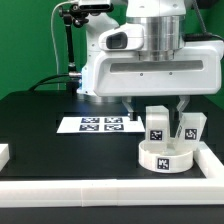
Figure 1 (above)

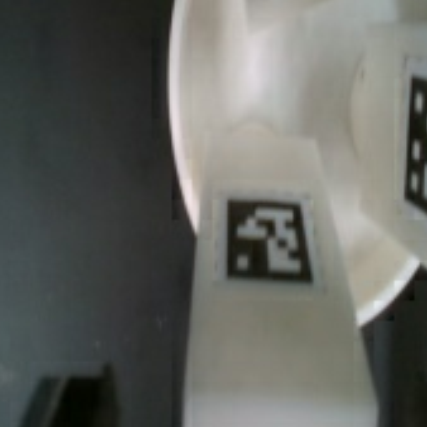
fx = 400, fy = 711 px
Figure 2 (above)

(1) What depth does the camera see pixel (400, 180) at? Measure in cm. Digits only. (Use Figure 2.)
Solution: 11.9
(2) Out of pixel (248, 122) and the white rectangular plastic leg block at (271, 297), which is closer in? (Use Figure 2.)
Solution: white rectangular plastic leg block at (271, 297)
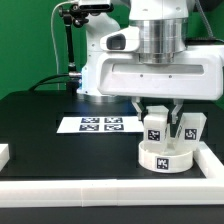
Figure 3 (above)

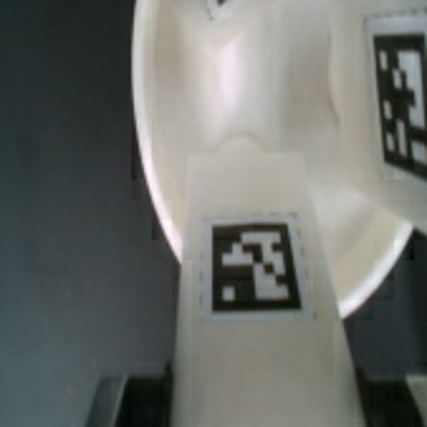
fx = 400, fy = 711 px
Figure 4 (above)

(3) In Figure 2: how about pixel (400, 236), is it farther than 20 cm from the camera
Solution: no
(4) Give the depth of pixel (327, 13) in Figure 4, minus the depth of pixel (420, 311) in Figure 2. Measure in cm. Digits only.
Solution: -2.7
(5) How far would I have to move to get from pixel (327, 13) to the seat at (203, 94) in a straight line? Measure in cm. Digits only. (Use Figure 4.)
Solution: 5.0
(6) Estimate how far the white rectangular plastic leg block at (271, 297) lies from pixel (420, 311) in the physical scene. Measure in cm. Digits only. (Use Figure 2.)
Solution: 11.7
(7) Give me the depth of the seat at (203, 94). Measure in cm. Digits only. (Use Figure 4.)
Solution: 15.4
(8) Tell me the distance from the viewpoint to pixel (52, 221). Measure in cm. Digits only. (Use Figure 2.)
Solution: 17.7
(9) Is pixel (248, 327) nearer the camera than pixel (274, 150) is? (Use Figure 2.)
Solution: yes
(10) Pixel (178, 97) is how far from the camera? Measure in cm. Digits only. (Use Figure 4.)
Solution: 15.1
